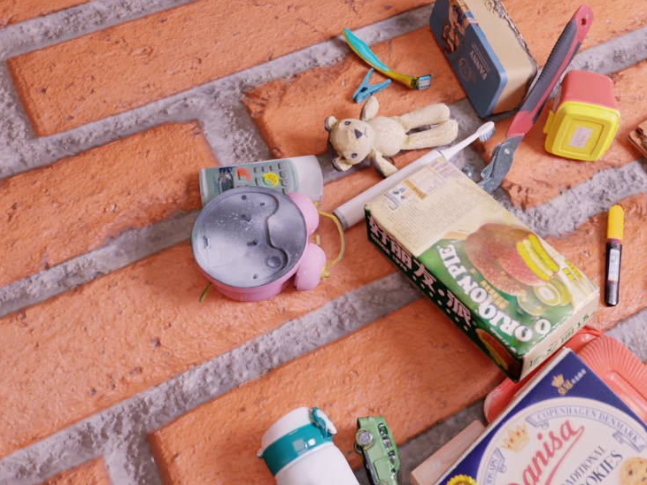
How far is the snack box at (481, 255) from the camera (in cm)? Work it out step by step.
Edges: (399, 182), (563, 344)
Physical size across the view ~ 23.8 cm
Apparent size = sqrt((563 - 399)**2 + (344 - 182)**2) = 231 px
Focal length ~ 810 px
Depth = focal length * physical size / apparent size = 810 * 23.8 / 231 = 83.5 cm
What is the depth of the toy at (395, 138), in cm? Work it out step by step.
Edges: (332, 163), (449, 108)
Physical size across the view ~ 14.9 cm
Apparent size = sqrt((449 - 332)**2 + (163 - 108)**2) = 129 px
Depth = focal length * physical size / apparent size = 810 * 14.9 / 129 = 93.6 cm
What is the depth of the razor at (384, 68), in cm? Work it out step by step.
Edges: (342, 34), (430, 84)
Physical size across the view ~ 12.7 cm
Apparent size = sqrt((430 - 342)**2 + (84 - 34)**2) = 101 px
Depth = focal length * physical size / apparent size = 810 * 12.7 / 101 = 101.9 cm
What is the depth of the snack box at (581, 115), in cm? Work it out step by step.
Edges: (580, 70), (580, 160)
Physical size across the view ~ 10.9 cm
Apparent size = 160 - 70 = 90 px
Depth = focal length * physical size / apparent size = 810 * 10.9 / 90 = 98.1 cm
